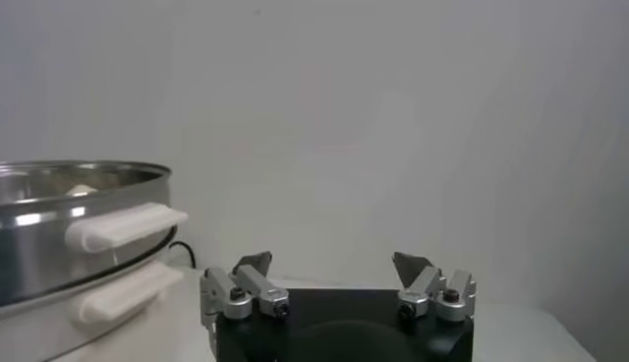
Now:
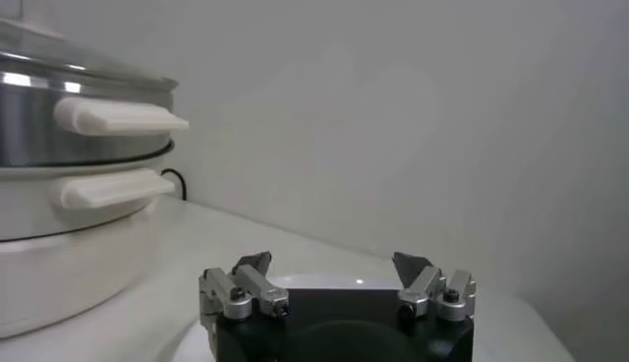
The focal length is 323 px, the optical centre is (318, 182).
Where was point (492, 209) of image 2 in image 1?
[492, 226]
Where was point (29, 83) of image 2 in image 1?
[39, 219]
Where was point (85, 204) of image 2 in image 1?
[102, 316]
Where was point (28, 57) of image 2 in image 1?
[35, 199]
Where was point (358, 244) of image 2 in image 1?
[369, 282]
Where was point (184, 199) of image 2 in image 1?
[193, 267]
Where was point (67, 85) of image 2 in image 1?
[73, 211]
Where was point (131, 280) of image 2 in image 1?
out of view
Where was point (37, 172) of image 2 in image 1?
[55, 296]
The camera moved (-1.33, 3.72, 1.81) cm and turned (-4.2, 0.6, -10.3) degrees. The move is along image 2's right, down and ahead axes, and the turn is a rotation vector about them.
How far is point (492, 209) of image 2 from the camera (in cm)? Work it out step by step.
In image 1: (492, 226)
Lens distortion: small
Without the rotation = (492, 226) rotated by (4.2, -0.6, 10.3) degrees = (477, 232)
Shift in y = 232 - 209 = 23 px
Pixels from centre = 232 - 182 = 50 px
Depth = (focal length × move down - pixels from centre × move ahead) / shift = (323 × 3.72 - 50 × 1.81) / 23 = (1201.56 - 90.5) / 23 = 1111.06 / 23 = 48.3 cm
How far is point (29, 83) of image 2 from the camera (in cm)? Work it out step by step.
In image 1: (39, 219)
Lens distortion: small
Without the rotation = (39, 219) rotated by (4.2, -0.6, 10.3) degrees = (33, 144)
Shift in y = 144 - 83 = 61 px
Pixels from centre = 144 - 182 = -38 px
Depth = (focal length × move down - pixels from centre × move ahead) / shift = (323 × 3.72 - (-38) × 1.81) / 61 = (1201.56 - (-68.78)) / 61 = 1270.34 / 61 = 20.8 cm
